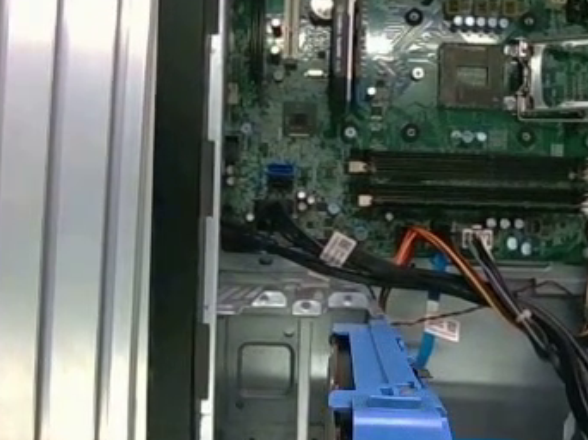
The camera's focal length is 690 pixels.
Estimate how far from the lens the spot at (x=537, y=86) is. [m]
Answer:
Approximately 0.427 m.
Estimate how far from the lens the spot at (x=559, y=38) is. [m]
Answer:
Approximately 0.418 m.
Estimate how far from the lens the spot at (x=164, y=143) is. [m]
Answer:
Approximately 0.282 m.
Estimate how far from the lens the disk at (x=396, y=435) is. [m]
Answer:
Approximately 0.127 m.
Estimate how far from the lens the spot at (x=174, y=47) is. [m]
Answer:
Approximately 0.283 m.
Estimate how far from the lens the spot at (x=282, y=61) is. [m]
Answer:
Approximately 0.434 m.
